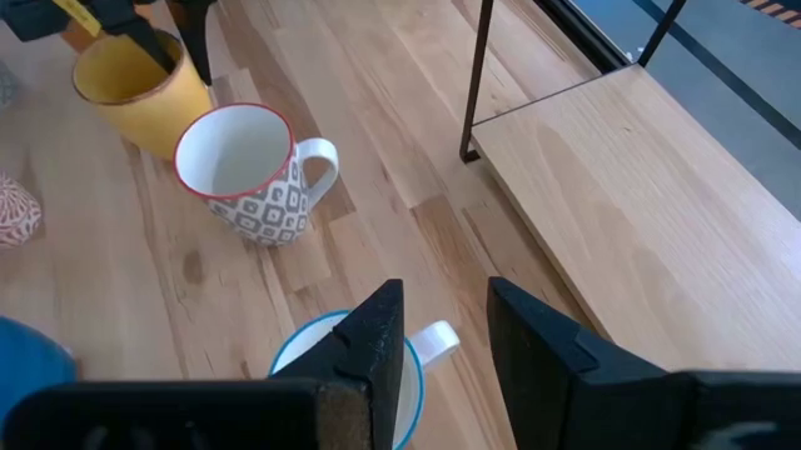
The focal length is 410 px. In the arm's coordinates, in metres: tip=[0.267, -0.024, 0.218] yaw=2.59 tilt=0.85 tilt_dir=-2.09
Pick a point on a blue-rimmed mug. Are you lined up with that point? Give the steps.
Blue-rimmed mug: at (432, 344)
Going straight down, the gripper lands at: (431, 389)
Gap right in the picture ≈ -0.001 m
Gap up in the picture ≈ 0.015 m
Picture right, in the arm's axes = (cos(yaw), sin(yaw)) = (cos(2.59), sin(2.59)) = (-0.852, 0.524)
Picture up, in the arm's axes = (-sin(yaw), cos(yaw)) = (-0.524, -0.852)
Move = gap right * picture right + gap up * picture up = -0.001 * (-0.852, 0.524) + 0.015 * (-0.524, -0.852) = (-0.007, -0.013) m
New position = tip + move = (0.267, -0.024) + (-0.007, -0.013) = (0.260, -0.037) m
Distance to move = sqrt((-0.007)^2 + (-0.013)^2) = 0.015 m
Lined up (within 0.02 m)? 0.015 < 0.02, so yes
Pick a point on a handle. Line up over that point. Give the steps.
Handle: at (316, 148)
Going straight down, the gripper lands at: (431, 389)
Gap right in the picture ≈ -0.083 m
Gap up in the picture ≈ 0.153 m
Picture right, in the arm's axes = (cos(yaw), sin(yaw)) = (cos(2.59), sin(2.59)) = (-0.852, 0.524)
Picture up, in the arm's axes = (-sin(yaw), cos(yaw)) = (-0.524, -0.852)
Move = gap right * picture right + gap up * picture up = -0.083 * (-0.852, 0.524) + 0.153 * (-0.524, -0.852) = (-0.009, -0.174) m
New position = tip + move = (0.267, -0.024) + (-0.009, -0.174) = (0.258, -0.198) m
Distance to move = sqrt((-0.009)^2 + (-0.174)^2) = 0.174 m
Lined up before the move (within 0.02 m)? 0.174 >= 0.02, so no
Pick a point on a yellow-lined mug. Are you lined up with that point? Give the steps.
Yellow-lined mug: at (152, 100)
Going straight down, the gripper lands at: (431, 389)
Gap right in the picture ≈ -0.217 m
Gap up in the picture ≈ 0.200 m
Picture right, in the arm's axes = (cos(yaw), sin(yaw)) = (cos(2.59), sin(2.59)) = (-0.852, 0.524)
Picture up, in the arm's axes = (-sin(yaw), cos(yaw)) = (-0.524, -0.852)
Move = gap right * picture right + gap up * picture up = -0.217 * (-0.852, 0.524) + 0.200 * (-0.524, -0.852) = (0.080, -0.284) m
New position = tip + move = (0.267, -0.024) + (0.080, -0.284) = (0.347, -0.308) m
Distance to move = sqrt(0.080^2 + (-0.284)^2) = 0.295 m
Lined up (within 0.02 m)? 0.295 >= 0.02, so no
